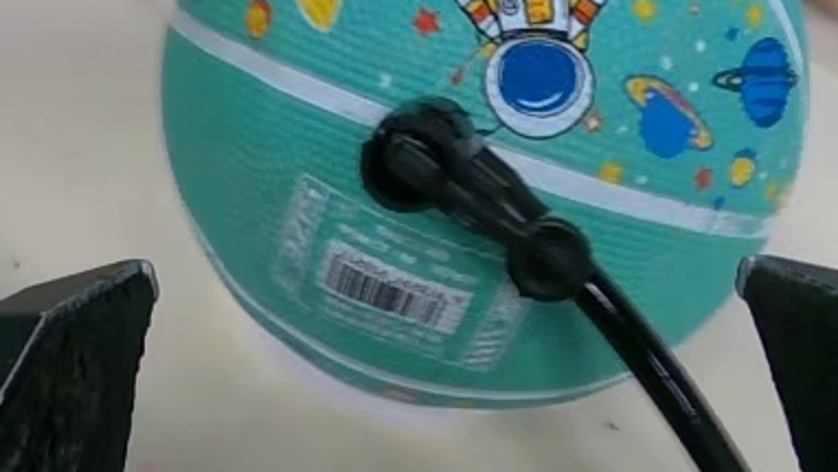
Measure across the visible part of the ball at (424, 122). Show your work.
Physical size: about 14.9 cm
Opposite edges: (183, 197), (799, 7)
Size in pixels = sqrt((799 - 183)^2 + (197 - 7)^2) = 645 px
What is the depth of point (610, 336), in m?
0.149
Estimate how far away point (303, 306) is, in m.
0.200
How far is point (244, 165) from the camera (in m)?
0.191
